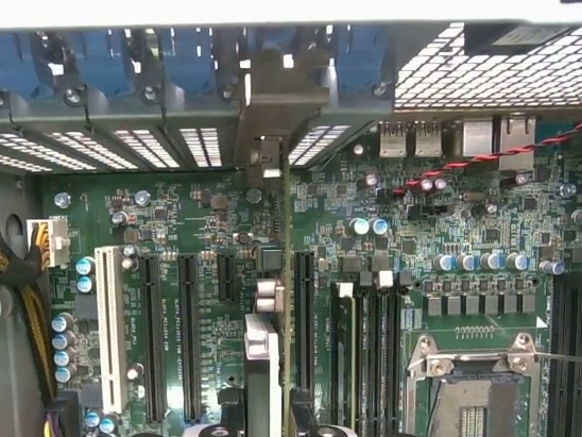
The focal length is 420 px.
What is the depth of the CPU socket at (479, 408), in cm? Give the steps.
Physical size ≈ 7.7 cm
Edge pixels: (403, 410), (538, 407)
Size in the image = √((538 − 403)² + (410 − 407)²) = 135 px
Depth = focal length × physical size / size in the image = 420 × 7.7 / 135 = 24.0 cm
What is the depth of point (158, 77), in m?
0.108
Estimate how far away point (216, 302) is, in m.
0.224
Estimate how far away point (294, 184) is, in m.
0.221
